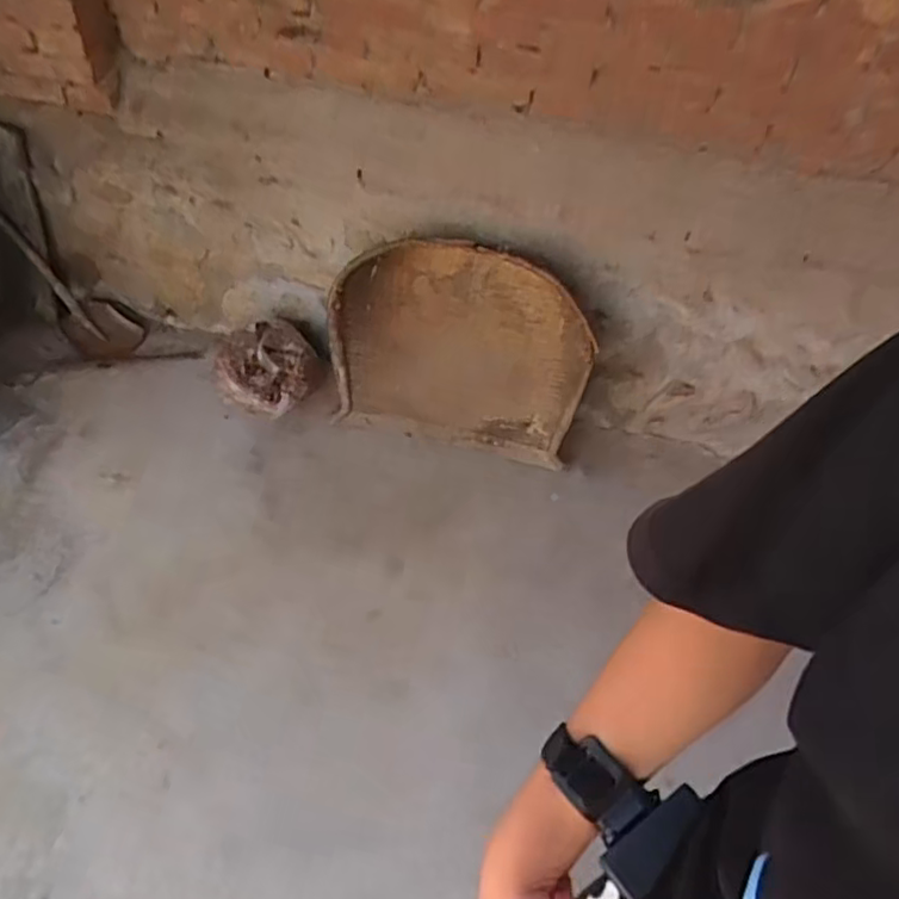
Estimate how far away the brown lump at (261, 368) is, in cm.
175.8
